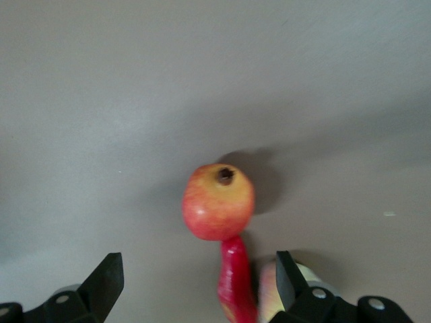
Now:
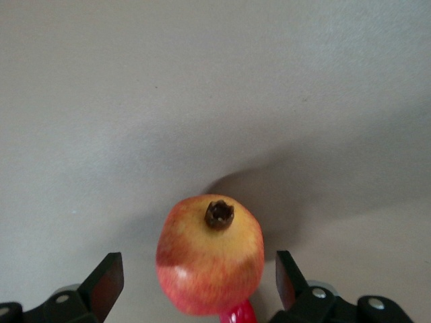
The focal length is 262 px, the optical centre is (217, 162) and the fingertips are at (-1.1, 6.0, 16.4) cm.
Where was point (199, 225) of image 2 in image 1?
[212, 181]
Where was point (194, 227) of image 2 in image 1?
[208, 182]
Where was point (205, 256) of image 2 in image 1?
[214, 200]
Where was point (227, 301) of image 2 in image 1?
[227, 230]
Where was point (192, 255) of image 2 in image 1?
[207, 199]
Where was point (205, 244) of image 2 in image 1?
[215, 193]
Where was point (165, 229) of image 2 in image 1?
[190, 183]
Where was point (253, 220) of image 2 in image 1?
[248, 181]
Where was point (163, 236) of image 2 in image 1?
[189, 187]
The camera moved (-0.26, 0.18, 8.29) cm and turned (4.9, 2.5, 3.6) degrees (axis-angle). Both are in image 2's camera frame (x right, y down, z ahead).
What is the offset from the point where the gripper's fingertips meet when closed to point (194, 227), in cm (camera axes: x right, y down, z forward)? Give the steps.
Match in image 1: (208, 182)
Lens distortion: small, but the point shifts too little to triangulate reliably
Depth ~ 16.2 cm
Right of the camera = (x - centre x) * depth / focal length = (194 - 217) * 16.2 / 262 = -1.4 cm
Down from the camera = (y - centre y) * depth / focal length = (227 - 162) * 16.2 / 262 = 4.0 cm
From the fingertips = (right, down, depth) - fingertips = (-1.4, 4.0, 16.2) - (-1.1, 6.0, 16.4) = (-0.3, -2.0, -0.2) cm
Is that point where the fingertips would close? no
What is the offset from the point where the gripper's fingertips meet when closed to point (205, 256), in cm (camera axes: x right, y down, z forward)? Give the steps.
Match in image 1: (214, 200)
Lens distortion: small
Without the rotation = (214, 200) rotated by (-4.9, -2.5, -3.6) degrees = (206, 224)
Shift in y = 224 - 256 = -32 px
Pixels from centre = 224 - 162 = 62 px
Depth = (focal length * move down - pixels from centre * move ahead) / shift = (262 * 0.18 - 62 * 8.29) / (-32) = (47.16 - 513.98) / (-32) = -466.82 / (-32) = 14.6 cm
Right of the camera = (x - centre x) * depth / focal length = (205 - 217) * 14.6 / 262 = -0.7 cm
Down from the camera = (y - centre y) * depth / focal length = (256 - 162) * 14.6 / 262 = 5.2 cm
From the fingertips = (right, down, depth) - fingertips = (-0.7, 5.2, 14.6) - (-1.1, 6.0, 16.4) = (0.4, -0.8, -1.8) cm
Is that point where the fingertips would close? yes
